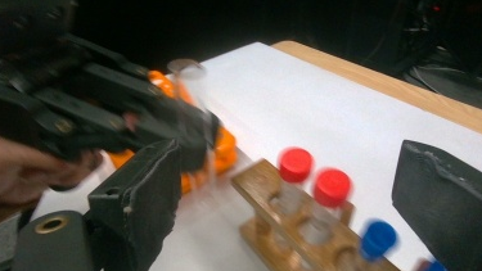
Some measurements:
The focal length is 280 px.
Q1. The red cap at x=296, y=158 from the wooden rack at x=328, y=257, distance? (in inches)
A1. 2.5

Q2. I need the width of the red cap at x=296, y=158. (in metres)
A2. 0.019

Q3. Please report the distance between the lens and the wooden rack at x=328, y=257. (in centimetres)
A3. 16.7

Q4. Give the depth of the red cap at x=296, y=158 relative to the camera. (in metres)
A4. 0.167

